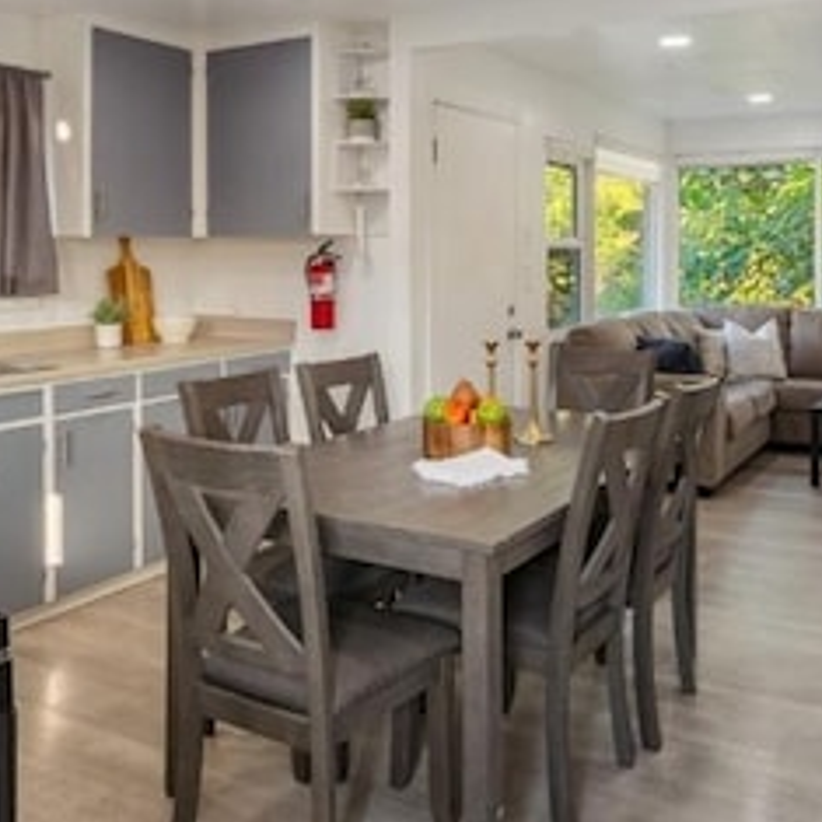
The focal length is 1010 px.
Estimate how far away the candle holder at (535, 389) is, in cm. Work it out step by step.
Edge pixels: (538, 337), (534, 446)
Actual size ≈ 31.1 cm
Size in the image = √((538 − 534)² + (446 − 337)²) = 109 px
Distance from the camera = focal length × actual size / size in the image = 1010 × 31.1 / 109 = 288.2 cm
